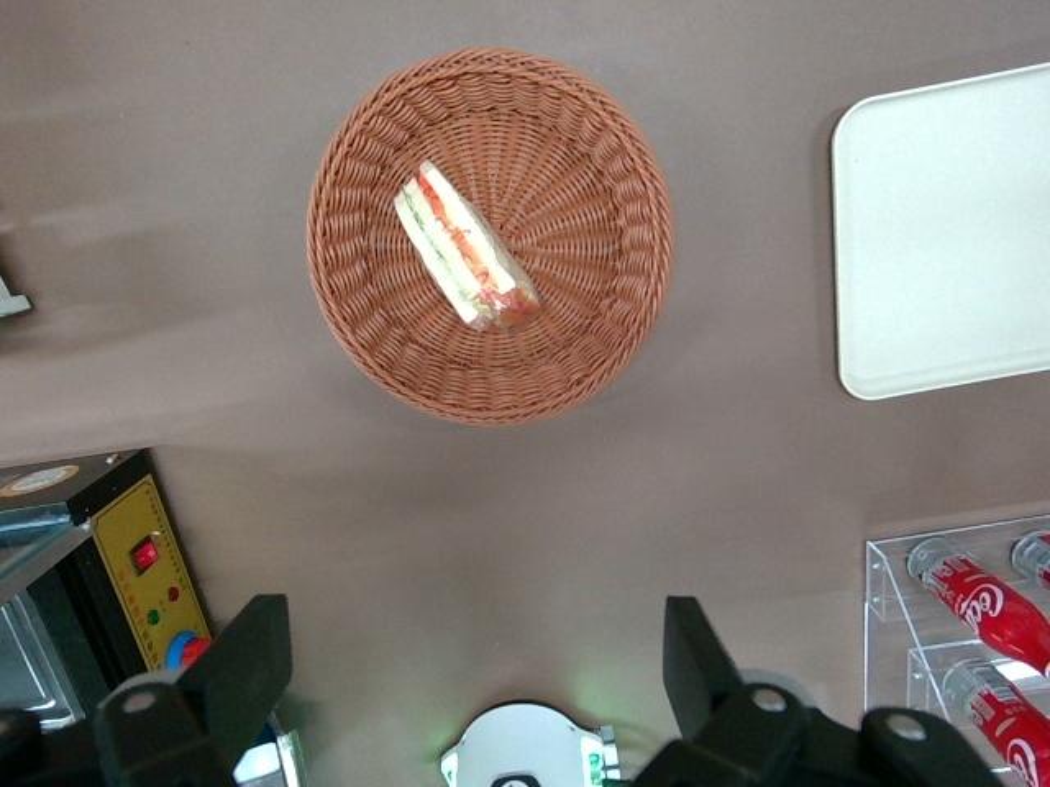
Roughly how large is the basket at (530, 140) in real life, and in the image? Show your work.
Physical size ≈ 29.0 cm
Edges: (489, 50), (489, 423)
Size in the image = 423 − 50 = 373 px
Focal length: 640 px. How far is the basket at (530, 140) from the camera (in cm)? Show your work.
Depth = focal length × physical size / size in the image = 640 × 29.0 / 373 = 49.8 cm
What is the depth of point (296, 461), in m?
0.62
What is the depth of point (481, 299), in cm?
44.8
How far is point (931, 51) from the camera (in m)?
0.51
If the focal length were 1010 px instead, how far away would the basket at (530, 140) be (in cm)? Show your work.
Depth = focal length × physical size / size in the image = 1010 × 29.0 / 373 = 78.5 cm
